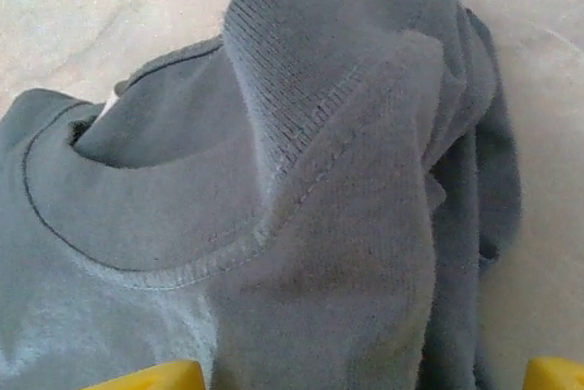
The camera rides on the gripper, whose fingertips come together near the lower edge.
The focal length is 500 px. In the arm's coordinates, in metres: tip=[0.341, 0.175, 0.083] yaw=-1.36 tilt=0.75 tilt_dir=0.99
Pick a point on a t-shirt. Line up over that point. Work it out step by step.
T-shirt: at (312, 249)
Where the gripper would land: (362, 385)
Error right in the picture ≈ -0.001 m
Error up in the picture ≈ 0.027 m
Picture right, in the arm's axes = (cos(yaw), sin(yaw)) = (cos(-1.36), sin(-1.36)) = (0.209, -0.978)
Picture up, in the arm's axes = (-sin(yaw), cos(yaw)) = (0.978, 0.209)
Move = error right × picture right + error up × picture up = -0.001 × (0.209, -0.978) + 0.027 × (0.978, 0.209) = (0.026, 0.007) m
New position = tip + move = (0.341, 0.175) + (0.026, 0.007) = (0.367, 0.182) m
Length of the move = √(0.026² + 0.007²) = 0.027 m
Lined up before the move (within 0.02 m)? 0.027 ≥ 0.02, so no
